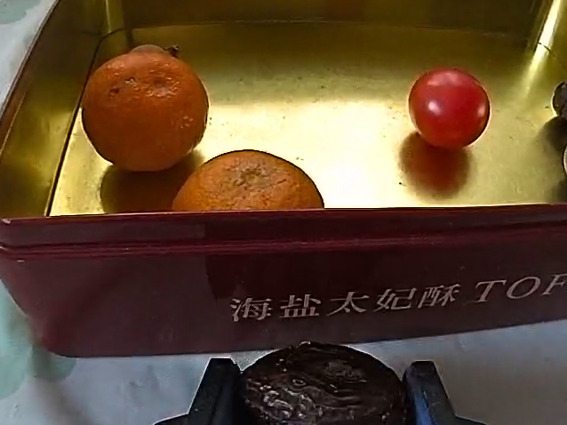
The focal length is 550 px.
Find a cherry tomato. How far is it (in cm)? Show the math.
Position in the image: (447, 97)
Edges: (409, 108), (489, 108)
Size in pixels = 489 - 409 = 80 px
Actual size ≈ 2.9 cm
Depth = focal length · actual size / size in pixels = 550 · 2.9 / 80 = 19.9 cm
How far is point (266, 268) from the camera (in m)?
0.12
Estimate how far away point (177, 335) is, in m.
0.13
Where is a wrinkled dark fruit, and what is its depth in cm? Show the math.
Position in the image: (323, 410)
Edges: (240, 411), (406, 411)
Size in pixels = 406 - 240 = 166 px
Actual size ≈ 3.4 cm
Depth = focal length · actual size / size in pixels = 550 · 3.4 / 166 = 11.3 cm
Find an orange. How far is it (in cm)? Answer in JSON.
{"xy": [146, 105], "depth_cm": 15.6}
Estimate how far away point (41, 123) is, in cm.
15.1
